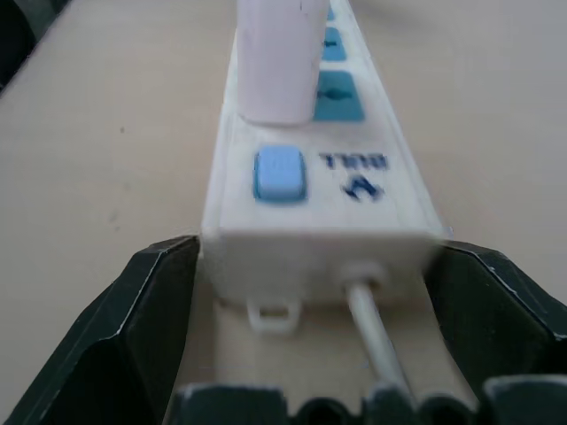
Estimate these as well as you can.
The blue switch located at (279,174) is approximately 1.4 cm in width.
